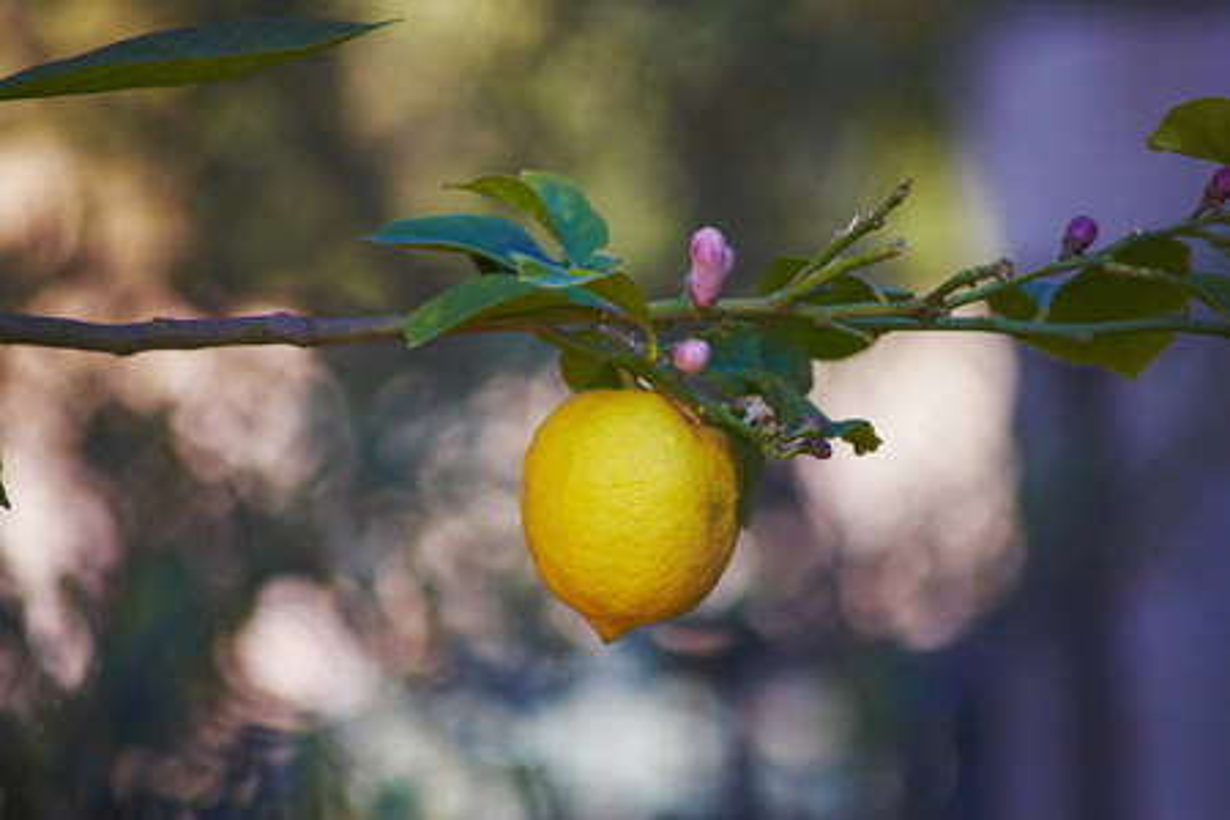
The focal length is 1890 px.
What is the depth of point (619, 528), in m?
0.589
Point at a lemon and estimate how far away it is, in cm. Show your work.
Pixel: (630, 507)
Endpoints: (610, 392), (643, 624)
Size in pixels = √((643 − 610)² + (624 − 392)²) = 234 px
Real size ≈ 7.3 cm
Distance = focal length × real size / size in pixels = 1890 × 7.3 / 234 = 59.0 cm
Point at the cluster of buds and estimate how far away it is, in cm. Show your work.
Pixel: (709, 266)
Endpoints: (701, 307), (714, 228)
Size in pixels = √((714 − 701)² + (307 − 228)²) = 80 px
Real size ≈ 2.3 cm
Distance = focal length × real size / size in pixels = 1890 × 2.3 / 80 = 54.3 cm
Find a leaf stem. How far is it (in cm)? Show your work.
Pixel: (657, 381)
Endpoints: (542, 332), (766, 438)
Size in pixels = √((766 − 542)² + (438 − 332)²) = 248 px
Real size ≈ 7.5 cm
Distance = focal length × real size / size in pixels = 1890 × 7.5 / 248 = 57.2 cm
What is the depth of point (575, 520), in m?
0.595
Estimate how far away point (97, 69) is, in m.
0.516
